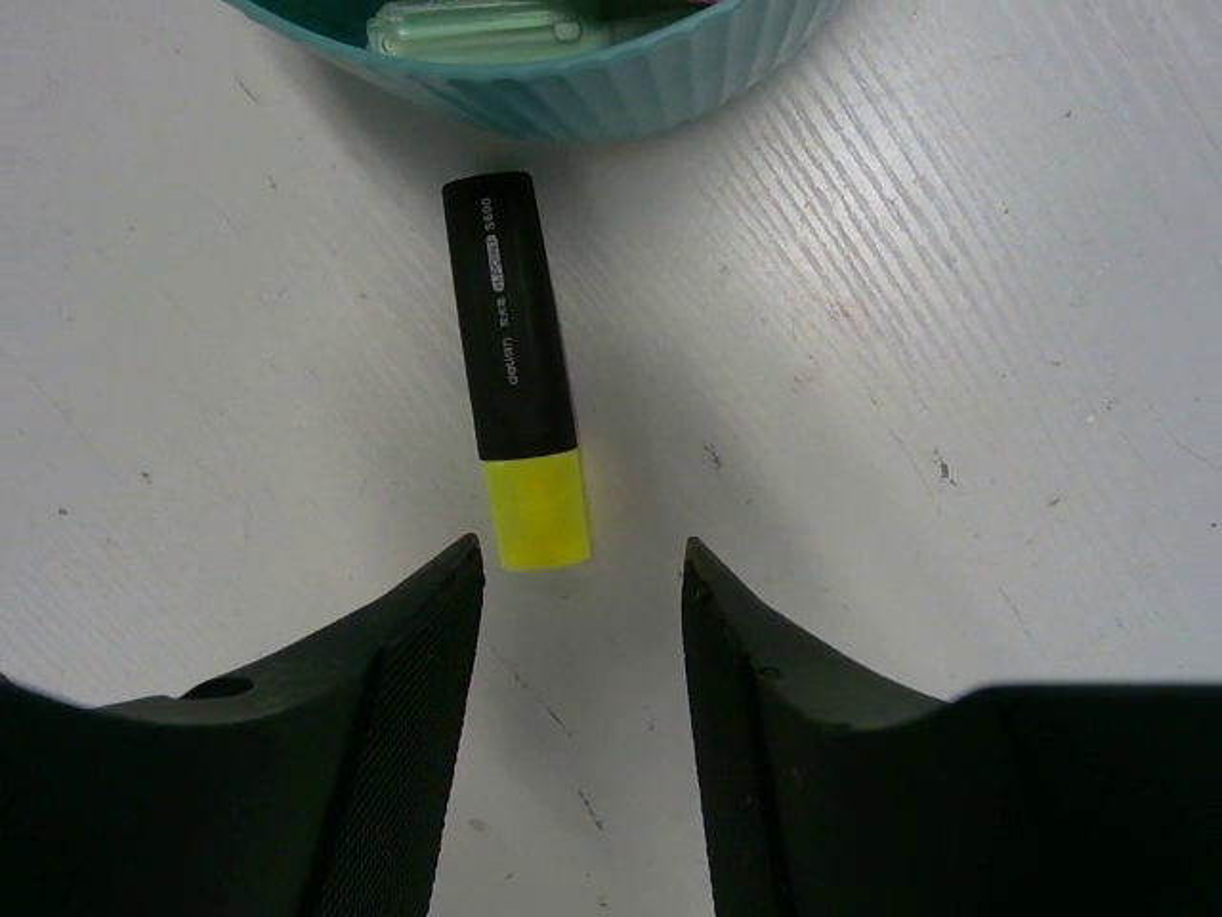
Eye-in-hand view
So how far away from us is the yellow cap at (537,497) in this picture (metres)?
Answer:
0.205m
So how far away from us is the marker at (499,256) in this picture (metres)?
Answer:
0.193m
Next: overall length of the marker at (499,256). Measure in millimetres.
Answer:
105mm
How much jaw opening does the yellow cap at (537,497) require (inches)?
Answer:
1.0in
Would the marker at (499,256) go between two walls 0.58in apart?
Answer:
no
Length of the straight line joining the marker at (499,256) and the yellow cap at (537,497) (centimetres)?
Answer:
6.4cm
